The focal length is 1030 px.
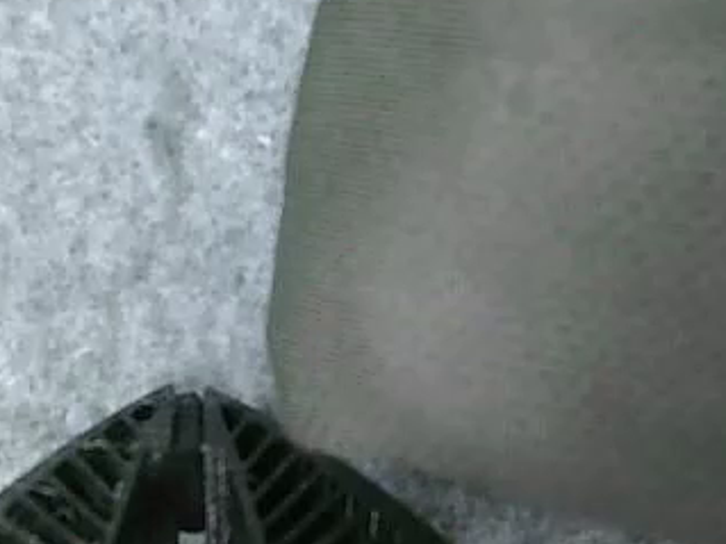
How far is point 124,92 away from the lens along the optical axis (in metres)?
0.113

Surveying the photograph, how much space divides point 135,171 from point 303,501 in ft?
0.135

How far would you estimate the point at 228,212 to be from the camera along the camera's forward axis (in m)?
0.116

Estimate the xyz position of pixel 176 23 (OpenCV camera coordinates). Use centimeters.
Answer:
(-2.1, -2.7, 11.3)

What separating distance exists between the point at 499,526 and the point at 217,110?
59mm

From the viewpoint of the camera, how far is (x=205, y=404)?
4.50 inches

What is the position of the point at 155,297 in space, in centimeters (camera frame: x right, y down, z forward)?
(-2.4, 0.3, 11.7)

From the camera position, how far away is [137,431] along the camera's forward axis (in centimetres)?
11.0

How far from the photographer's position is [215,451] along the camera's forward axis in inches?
4.33

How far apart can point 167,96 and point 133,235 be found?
16 millimetres

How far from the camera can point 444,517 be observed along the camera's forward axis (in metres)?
0.124

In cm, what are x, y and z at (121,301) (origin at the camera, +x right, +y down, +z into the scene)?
(-2.8, 0.3, 11.7)

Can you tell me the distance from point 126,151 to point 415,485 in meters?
0.052

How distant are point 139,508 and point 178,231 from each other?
0.106 ft

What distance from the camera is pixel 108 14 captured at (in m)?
0.112

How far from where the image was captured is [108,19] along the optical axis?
0.367ft

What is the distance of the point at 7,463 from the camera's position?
11.8 centimetres
